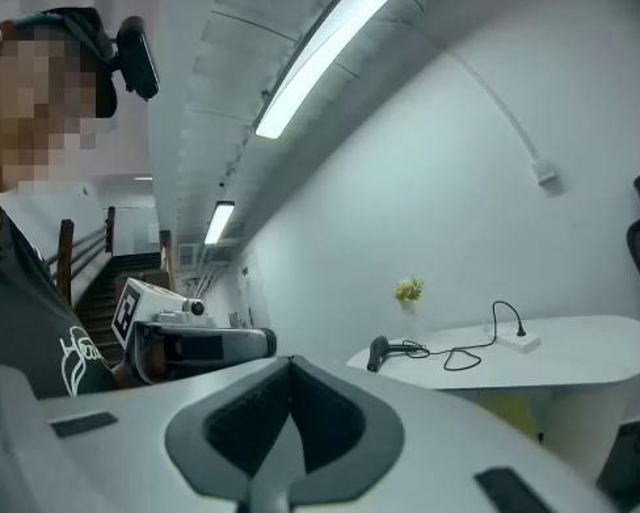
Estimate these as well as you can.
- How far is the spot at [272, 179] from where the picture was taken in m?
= 2.3
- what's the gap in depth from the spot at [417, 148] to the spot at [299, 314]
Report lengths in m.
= 1.1
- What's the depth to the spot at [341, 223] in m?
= 1.6
